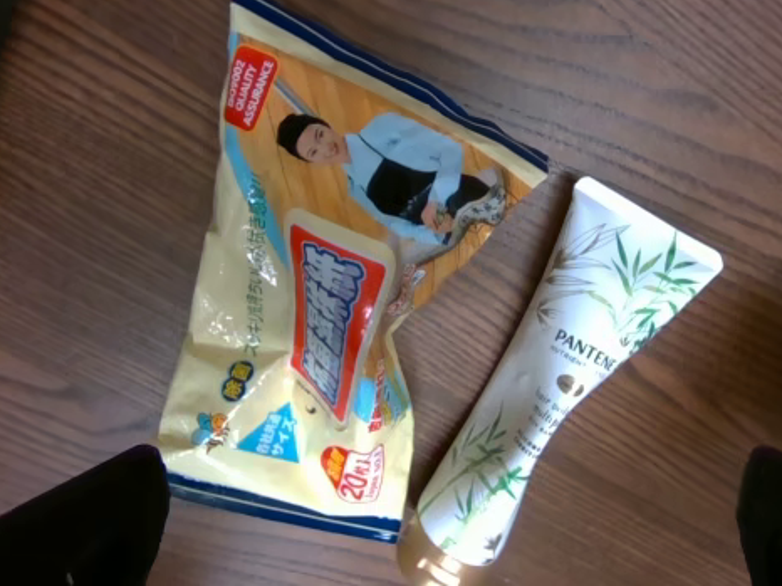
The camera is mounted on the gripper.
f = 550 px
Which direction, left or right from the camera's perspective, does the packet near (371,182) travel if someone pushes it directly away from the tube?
Left.

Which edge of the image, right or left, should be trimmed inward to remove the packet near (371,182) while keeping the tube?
Left.

